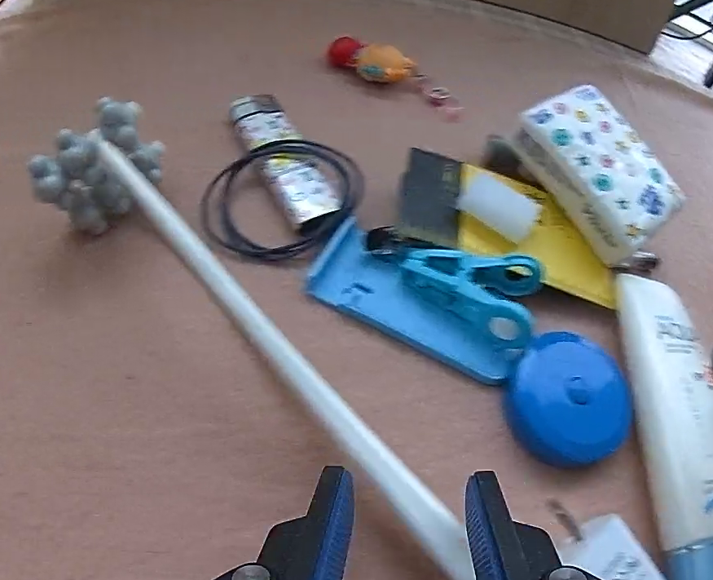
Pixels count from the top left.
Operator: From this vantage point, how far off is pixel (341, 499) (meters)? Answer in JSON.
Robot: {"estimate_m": 0.105}
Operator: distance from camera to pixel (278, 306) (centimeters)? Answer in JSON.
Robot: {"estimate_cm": 17.4}
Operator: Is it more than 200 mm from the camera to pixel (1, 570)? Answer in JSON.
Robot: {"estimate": false}
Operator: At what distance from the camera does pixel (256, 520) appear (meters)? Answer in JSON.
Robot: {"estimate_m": 0.134}
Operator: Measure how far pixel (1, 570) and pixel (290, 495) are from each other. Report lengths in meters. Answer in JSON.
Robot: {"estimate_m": 0.101}
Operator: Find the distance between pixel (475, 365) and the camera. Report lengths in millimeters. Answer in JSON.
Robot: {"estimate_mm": 168}
